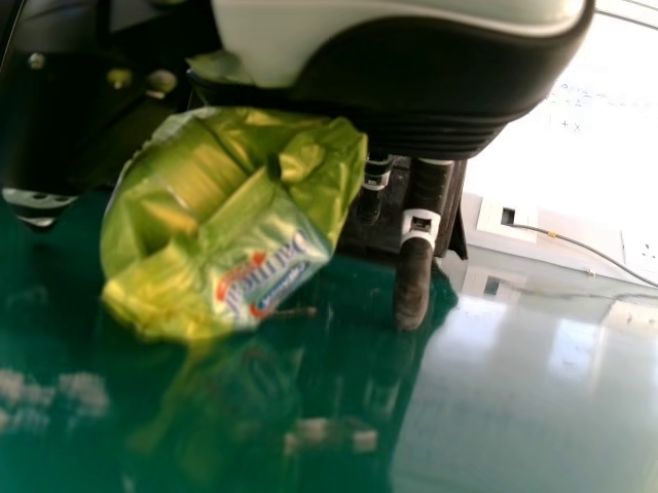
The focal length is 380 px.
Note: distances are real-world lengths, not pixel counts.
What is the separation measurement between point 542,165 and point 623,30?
1.193ft

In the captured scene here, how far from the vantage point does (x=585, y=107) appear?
2.157ft

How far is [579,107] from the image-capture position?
661 mm

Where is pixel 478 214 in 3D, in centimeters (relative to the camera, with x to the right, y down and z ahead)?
(21.7, -4.8, 66.9)

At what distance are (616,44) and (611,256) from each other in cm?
44.3

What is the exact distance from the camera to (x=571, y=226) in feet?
2.051

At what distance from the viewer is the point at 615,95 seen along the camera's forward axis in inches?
24.96

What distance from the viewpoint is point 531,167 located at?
68.3 cm

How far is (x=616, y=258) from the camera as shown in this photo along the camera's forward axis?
581 mm

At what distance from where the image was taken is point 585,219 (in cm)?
63.3

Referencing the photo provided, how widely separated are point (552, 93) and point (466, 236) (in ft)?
1.147

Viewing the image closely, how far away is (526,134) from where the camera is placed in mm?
693

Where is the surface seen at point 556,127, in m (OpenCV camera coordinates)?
(0.388, -0.221, 0.675)

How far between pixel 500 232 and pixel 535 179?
138 millimetres

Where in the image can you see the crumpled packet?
[196, 225]
